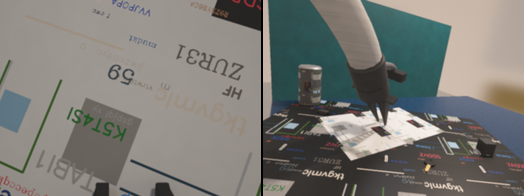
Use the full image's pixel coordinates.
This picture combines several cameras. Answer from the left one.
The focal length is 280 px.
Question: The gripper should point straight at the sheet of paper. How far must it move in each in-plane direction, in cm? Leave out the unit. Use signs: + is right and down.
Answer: [-0.5, -2.6]

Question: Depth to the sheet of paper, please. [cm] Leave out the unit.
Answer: 13.1

